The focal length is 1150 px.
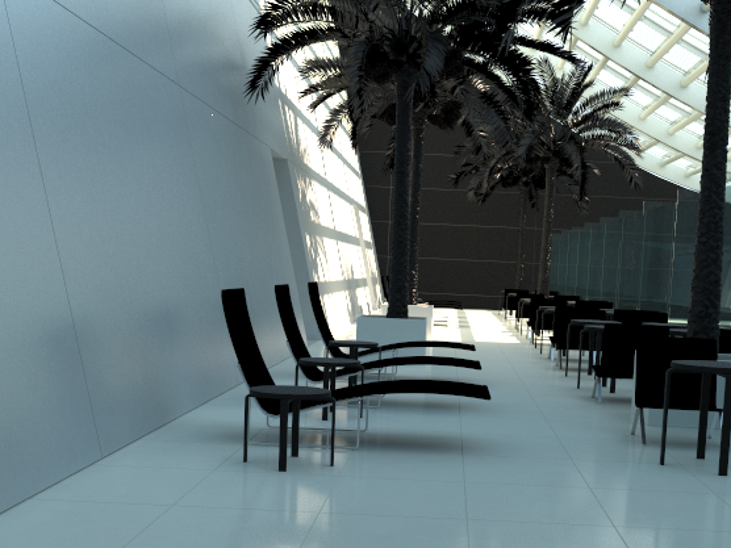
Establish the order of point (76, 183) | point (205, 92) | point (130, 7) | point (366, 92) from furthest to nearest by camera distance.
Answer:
1. point (366, 92)
2. point (205, 92)
3. point (130, 7)
4. point (76, 183)

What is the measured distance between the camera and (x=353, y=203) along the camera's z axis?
34906mm

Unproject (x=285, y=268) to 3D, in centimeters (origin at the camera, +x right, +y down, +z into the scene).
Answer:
(-123, -6, 1818)

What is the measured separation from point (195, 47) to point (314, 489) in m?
8.41

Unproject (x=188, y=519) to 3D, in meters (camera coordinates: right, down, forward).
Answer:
(-0.94, 1.30, 6.02)

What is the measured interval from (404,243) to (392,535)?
11335 millimetres

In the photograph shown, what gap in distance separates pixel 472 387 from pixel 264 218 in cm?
838

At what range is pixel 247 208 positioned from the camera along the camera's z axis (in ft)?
51.5

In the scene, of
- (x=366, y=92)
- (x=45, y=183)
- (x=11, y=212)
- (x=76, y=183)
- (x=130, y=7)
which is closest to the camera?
(x=11, y=212)

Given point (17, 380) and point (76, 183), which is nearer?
point (17, 380)

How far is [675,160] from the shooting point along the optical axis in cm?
3834

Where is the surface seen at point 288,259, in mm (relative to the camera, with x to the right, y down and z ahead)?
(-1224, -206, 18678)

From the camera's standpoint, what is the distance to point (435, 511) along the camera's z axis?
6.41 m

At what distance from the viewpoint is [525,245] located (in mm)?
41340

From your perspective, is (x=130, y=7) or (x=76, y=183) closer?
(x=76, y=183)

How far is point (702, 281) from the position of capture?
11.0 meters

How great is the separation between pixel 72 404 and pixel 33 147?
169 cm

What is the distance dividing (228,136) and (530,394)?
17.5ft

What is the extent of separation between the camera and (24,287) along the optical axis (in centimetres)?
704

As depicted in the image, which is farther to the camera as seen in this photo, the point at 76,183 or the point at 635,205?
the point at 635,205

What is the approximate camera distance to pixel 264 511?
20.6ft

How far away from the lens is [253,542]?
557cm

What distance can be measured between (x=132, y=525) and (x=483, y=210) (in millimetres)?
36169
